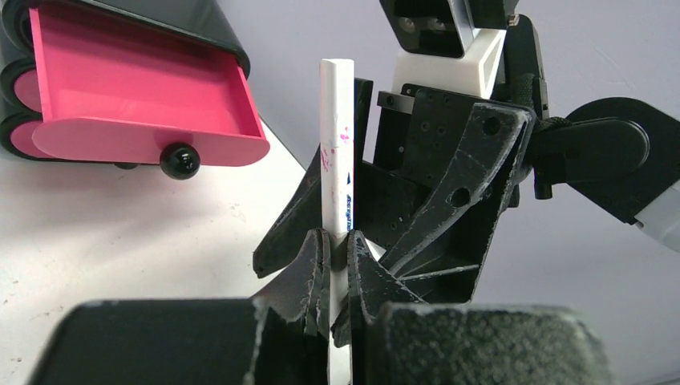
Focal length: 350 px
depth of pixel (19,183)
Report lengths in centimetres.
About 31.8 cm.
depth of pixel (564,113)
Report lengths in centimetres.
About 48.0 cm.
depth of pixel (410,60)
Report lengths in centimetres.
About 19.3 cm.
depth of pixel (38,206)
Report lengths in centimetres.
About 31.6 cm.
depth of pixel (175,269)
Report lengths in centimetres.
About 35.6 cm.
